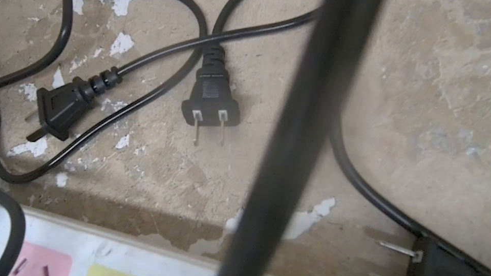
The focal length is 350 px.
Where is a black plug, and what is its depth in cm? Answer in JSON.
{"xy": [211, 107], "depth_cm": 16.5}
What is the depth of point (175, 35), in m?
0.201
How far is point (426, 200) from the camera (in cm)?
14.6
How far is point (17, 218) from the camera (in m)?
0.135
